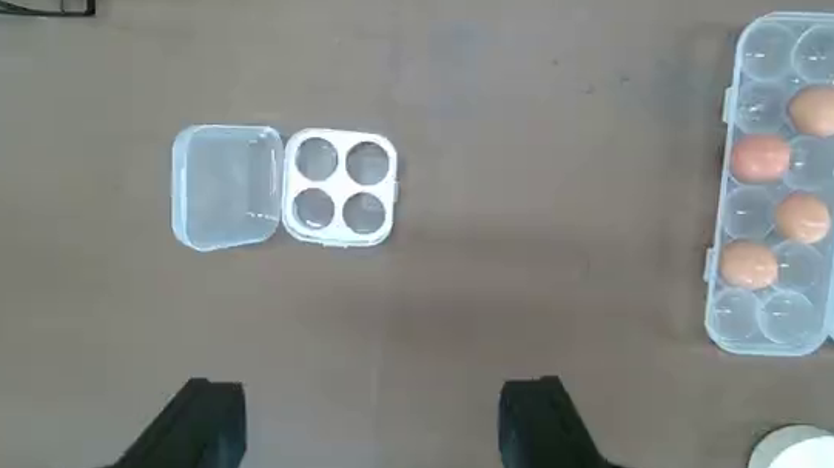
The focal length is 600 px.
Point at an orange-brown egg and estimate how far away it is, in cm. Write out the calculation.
Position in the image: (746, 265)
Endpoints: (748, 242), (748, 288)
Span in the image = 288 - 242 = 46 px
Physical span ≈ 4.1 cm
Depth = focal length × physical span / span in the image = 600 × 4.1 / 46 = 53.5 cm
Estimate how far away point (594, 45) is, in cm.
54.6
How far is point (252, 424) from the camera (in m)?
0.61
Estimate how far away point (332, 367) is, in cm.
60.1
